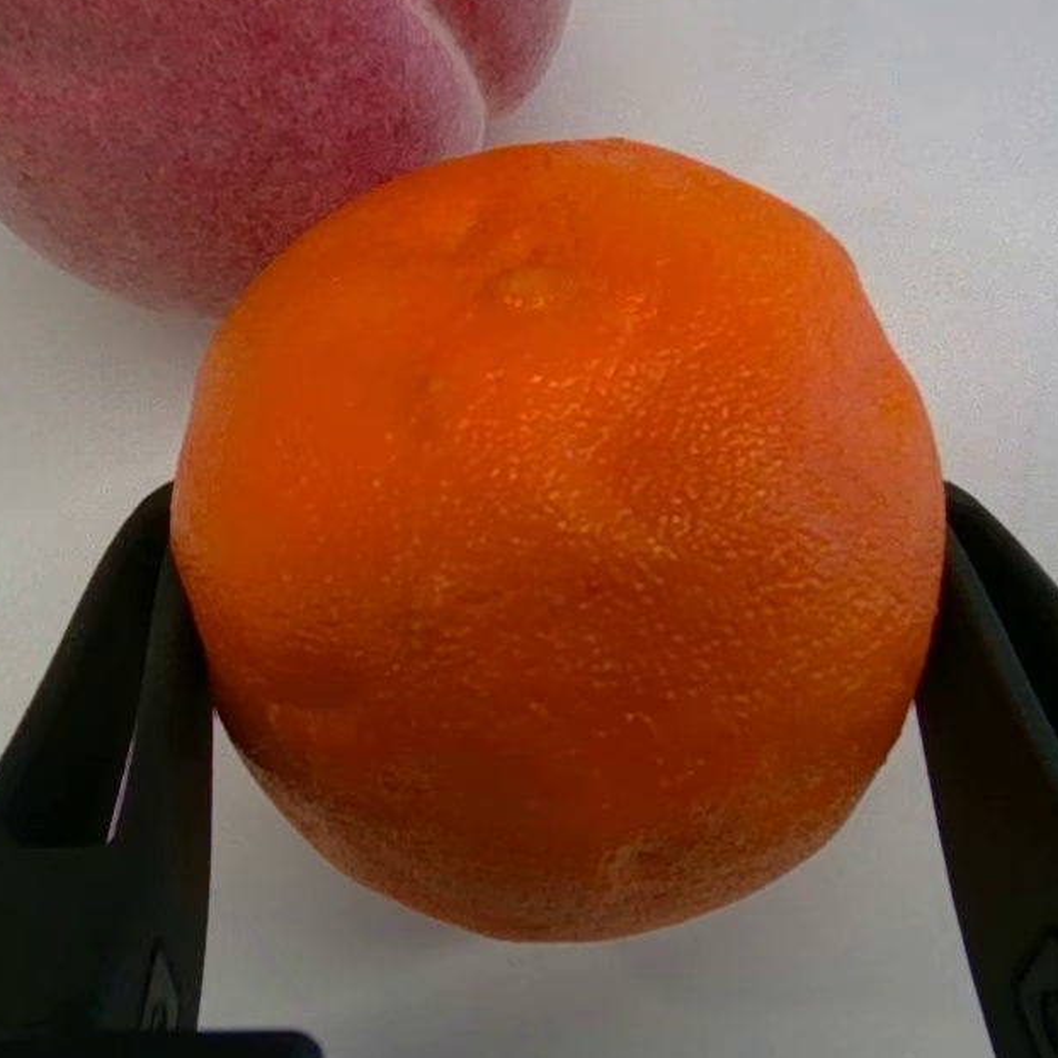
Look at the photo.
measured depth of the peach = 4 in
the orange depth (from camera) = 3 in
